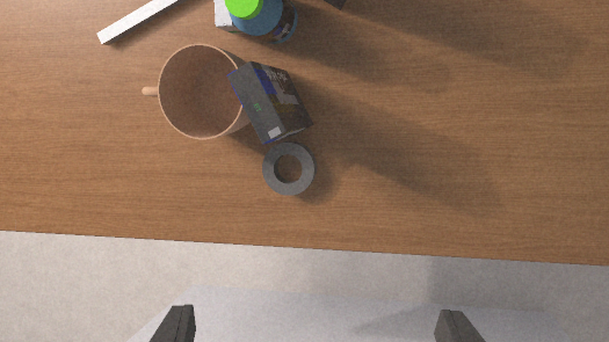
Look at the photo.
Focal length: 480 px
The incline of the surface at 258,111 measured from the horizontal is 0 deg.
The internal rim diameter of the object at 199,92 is 8.6 centimeters.
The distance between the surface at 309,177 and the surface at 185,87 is 16.7 centimeters.
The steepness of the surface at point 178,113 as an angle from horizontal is 88 deg.
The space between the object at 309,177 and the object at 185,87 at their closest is 3.7 centimeters.
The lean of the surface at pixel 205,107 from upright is 90 deg.
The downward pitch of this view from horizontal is 76 deg.
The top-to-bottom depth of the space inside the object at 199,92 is 7.3 centimeters.
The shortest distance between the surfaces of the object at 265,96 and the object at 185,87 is 0.4 centimeters.
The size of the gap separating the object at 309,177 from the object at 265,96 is 0.7 centimeters.
